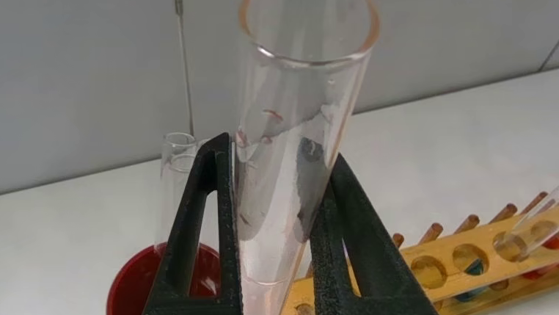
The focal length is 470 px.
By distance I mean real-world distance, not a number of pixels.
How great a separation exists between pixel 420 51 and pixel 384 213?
15.6 cm

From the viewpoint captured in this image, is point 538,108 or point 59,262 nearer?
point 59,262

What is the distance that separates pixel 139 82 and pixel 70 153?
3.77 inches

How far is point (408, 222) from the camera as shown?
422 mm

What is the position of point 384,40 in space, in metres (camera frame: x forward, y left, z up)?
(0.431, -0.090, 0.102)

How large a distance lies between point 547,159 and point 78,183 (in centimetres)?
44.3

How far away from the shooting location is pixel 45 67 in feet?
1.07

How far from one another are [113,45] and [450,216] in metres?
0.31

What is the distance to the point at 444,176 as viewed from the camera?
1.498 ft

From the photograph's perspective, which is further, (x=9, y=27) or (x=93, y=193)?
(x=93, y=193)

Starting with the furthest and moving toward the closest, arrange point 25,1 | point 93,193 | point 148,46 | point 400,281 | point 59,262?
point 93,193
point 59,262
point 148,46
point 25,1
point 400,281

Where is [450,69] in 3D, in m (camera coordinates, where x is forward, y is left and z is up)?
(0.498, -0.170, 0.088)

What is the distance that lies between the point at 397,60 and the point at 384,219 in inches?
5.91

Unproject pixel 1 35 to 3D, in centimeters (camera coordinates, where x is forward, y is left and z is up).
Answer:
(29.6, 18.5, 8.1)

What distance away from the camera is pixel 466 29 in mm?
458

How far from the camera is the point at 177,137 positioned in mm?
415

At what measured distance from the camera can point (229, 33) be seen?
1.191ft

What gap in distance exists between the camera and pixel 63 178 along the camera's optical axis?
421mm

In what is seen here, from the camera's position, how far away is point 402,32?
43.3 cm

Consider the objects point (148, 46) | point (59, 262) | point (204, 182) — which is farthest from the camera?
point (59, 262)

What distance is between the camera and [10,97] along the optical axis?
33.4cm

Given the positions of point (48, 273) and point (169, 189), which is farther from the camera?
point (169, 189)

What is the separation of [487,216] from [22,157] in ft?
1.33
